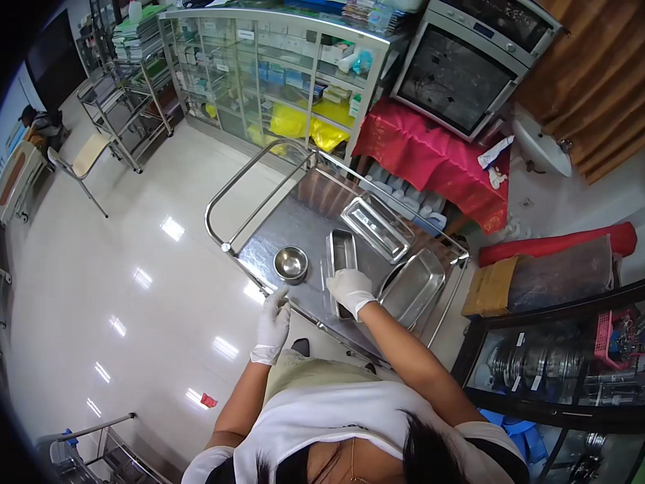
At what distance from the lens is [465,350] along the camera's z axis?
1.203 m

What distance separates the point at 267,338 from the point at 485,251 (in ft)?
5.209

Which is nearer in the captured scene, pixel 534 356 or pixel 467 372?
pixel 534 356

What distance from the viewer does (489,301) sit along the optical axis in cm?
115.9

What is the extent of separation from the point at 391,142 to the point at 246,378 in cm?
98.5

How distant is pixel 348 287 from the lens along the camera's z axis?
488 mm

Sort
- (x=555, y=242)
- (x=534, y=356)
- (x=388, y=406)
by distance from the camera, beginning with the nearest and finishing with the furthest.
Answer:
(x=388, y=406) → (x=534, y=356) → (x=555, y=242)

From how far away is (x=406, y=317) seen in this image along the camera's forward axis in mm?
605

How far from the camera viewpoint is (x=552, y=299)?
840 mm

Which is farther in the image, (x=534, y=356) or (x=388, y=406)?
(x=534, y=356)

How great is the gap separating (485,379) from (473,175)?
1064 mm

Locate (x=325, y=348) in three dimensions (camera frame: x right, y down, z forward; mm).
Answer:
(3, 575, 1264)

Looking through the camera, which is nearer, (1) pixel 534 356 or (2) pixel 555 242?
(1) pixel 534 356

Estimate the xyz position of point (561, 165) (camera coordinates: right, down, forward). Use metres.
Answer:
(1.103, -0.375, 0.714)

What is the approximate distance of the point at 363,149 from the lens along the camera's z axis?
109.9cm

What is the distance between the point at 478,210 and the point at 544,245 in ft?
3.131

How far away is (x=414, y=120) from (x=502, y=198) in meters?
0.511

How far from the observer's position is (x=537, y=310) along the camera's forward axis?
894mm

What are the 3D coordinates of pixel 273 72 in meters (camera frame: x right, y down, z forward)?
(-0.300, -0.909, 1.100)

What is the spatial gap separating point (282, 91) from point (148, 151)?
1.335 metres

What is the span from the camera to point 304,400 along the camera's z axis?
0.270m

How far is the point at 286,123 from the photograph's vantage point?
1.280 m

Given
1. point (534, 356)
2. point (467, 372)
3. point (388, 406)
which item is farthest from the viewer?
point (467, 372)
